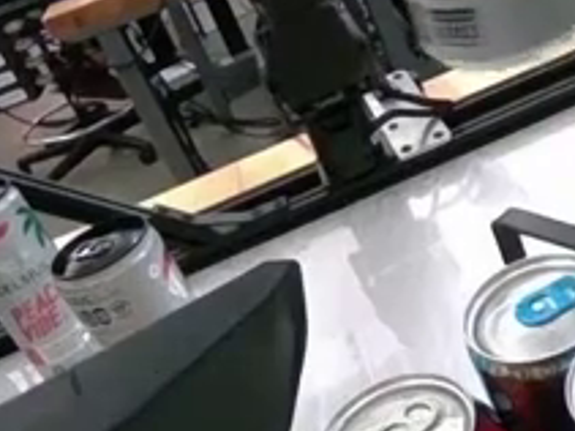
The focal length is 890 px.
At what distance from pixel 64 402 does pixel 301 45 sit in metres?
0.63

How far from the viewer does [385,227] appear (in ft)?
2.36

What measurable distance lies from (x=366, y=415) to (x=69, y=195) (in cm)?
50.0

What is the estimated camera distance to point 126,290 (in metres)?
0.50

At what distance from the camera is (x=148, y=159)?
10.405 feet

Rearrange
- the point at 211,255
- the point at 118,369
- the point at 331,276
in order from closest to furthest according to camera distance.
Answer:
the point at 118,369, the point at 331,276, the point at 211,255

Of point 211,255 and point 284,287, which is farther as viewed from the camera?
point 211,255

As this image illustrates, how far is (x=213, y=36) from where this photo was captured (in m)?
3.10

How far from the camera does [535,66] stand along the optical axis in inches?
31.86

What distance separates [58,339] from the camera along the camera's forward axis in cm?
68.6

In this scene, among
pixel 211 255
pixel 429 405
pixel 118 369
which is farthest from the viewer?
pixel 211 255

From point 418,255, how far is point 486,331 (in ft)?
1.25

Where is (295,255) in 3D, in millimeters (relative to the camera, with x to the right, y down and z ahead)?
(10, 31, 743)

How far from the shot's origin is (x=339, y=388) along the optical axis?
579mm

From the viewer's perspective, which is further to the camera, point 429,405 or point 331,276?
point 331,276

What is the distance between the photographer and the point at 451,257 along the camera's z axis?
64.6cm

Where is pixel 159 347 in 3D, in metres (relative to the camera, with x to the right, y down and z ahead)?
(-0.011, 0.012, 0.085)

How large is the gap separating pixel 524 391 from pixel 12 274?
18.33 inches

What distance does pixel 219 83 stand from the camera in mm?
2983

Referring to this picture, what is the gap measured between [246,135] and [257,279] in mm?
2826

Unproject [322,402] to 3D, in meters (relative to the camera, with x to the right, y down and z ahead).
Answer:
(0.025, 0.116, 0.576)

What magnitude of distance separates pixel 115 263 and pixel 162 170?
100.79 inches

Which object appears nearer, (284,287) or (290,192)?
(284,287)
